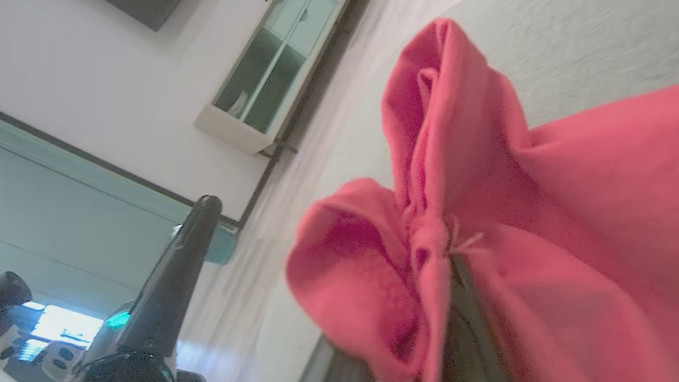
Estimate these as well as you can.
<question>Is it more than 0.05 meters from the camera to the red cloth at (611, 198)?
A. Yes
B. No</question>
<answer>A</answer>
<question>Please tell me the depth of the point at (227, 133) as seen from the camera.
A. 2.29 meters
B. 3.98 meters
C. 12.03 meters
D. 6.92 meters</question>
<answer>A</answer>
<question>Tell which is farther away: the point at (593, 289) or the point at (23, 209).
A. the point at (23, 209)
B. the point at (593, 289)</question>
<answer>A</answer>
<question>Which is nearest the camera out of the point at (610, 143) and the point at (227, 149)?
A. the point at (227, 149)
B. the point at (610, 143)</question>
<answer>B</answer>
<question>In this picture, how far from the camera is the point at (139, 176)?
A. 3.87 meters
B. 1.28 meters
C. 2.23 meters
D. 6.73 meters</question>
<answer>C</answer>
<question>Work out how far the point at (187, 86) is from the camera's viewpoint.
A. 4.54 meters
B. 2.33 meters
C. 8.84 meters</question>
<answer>B</answer>
